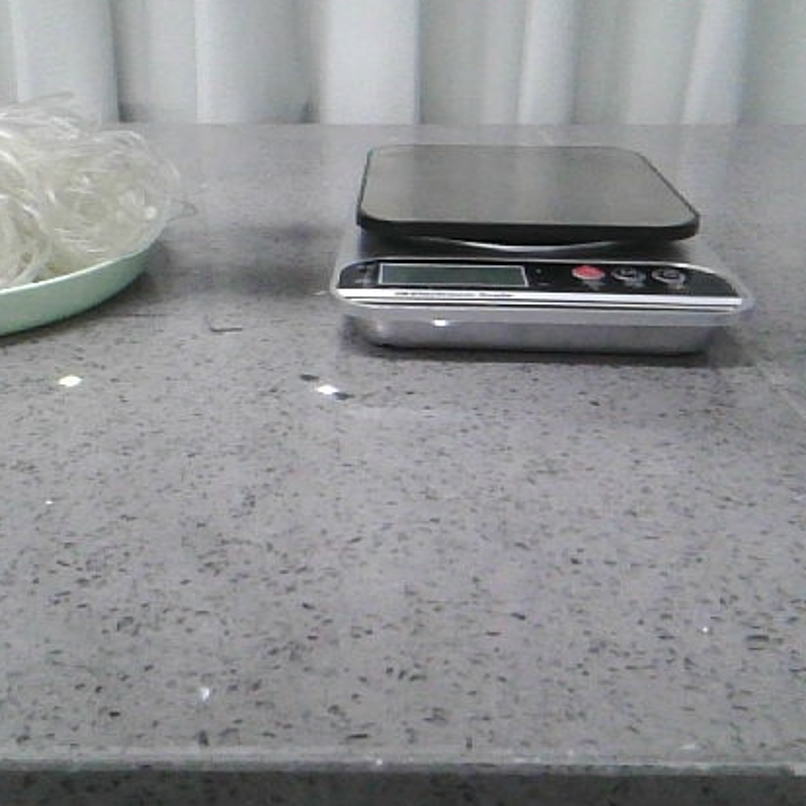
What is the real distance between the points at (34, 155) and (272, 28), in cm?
45.5
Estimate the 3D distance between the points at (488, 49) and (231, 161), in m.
0.239
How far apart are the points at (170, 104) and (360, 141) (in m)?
0.169
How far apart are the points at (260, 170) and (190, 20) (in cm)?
13.4
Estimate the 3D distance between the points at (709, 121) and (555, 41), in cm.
14.1
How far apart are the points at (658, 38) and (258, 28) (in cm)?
33.3
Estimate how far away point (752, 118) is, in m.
0.827
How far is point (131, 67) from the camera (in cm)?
80.9
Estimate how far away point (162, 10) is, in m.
0.789
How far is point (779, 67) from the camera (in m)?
0.816
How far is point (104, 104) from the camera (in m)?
0.773
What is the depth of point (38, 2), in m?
0.727
